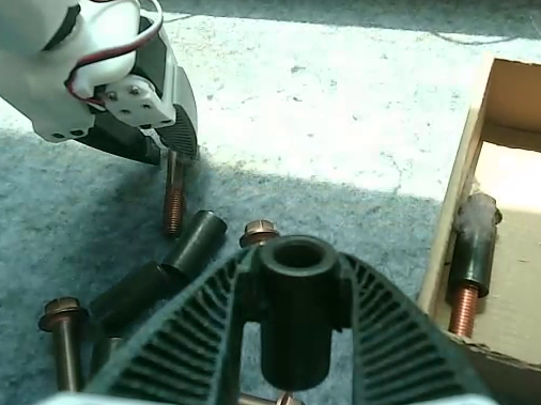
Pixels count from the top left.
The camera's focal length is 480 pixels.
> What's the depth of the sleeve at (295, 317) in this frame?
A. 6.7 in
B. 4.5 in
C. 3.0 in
B
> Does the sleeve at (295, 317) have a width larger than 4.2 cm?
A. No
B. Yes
A
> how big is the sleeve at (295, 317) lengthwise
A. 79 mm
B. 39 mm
B
